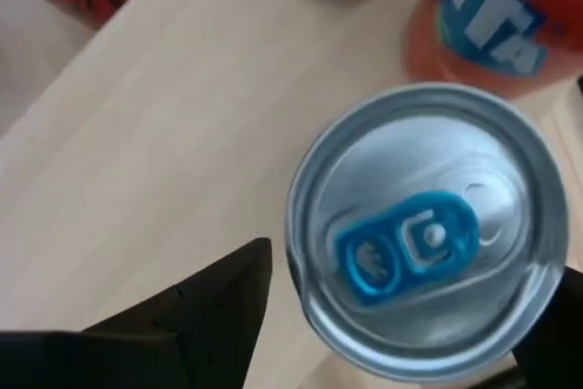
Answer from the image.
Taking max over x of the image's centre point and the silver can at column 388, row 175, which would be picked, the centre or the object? The object.
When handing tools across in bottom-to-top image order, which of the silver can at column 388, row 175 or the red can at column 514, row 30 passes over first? The silver can.
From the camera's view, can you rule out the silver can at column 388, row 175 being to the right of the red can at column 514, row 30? Yes.
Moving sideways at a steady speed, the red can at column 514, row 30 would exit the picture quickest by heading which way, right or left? Right.
